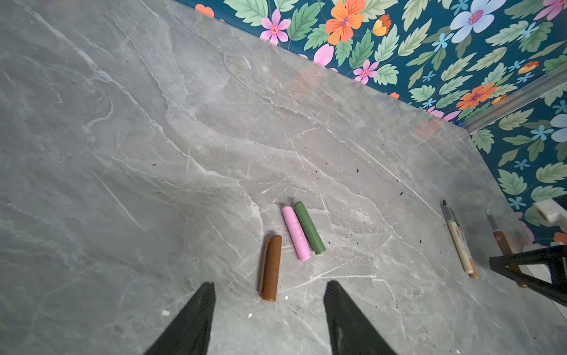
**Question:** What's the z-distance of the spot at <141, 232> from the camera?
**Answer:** Around 173mm

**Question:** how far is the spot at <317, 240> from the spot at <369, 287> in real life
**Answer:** Around 96mm

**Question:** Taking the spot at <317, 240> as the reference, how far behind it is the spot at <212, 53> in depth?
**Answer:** Around 80mm

